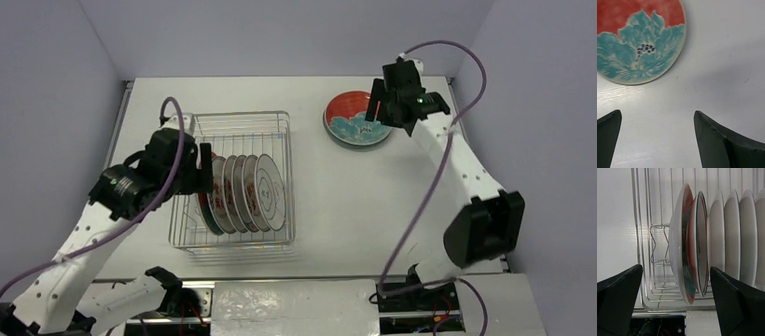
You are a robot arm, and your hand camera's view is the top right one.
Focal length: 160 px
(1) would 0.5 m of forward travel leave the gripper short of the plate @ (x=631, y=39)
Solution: No
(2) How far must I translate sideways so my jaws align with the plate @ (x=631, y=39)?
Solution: Left by 0.059 m
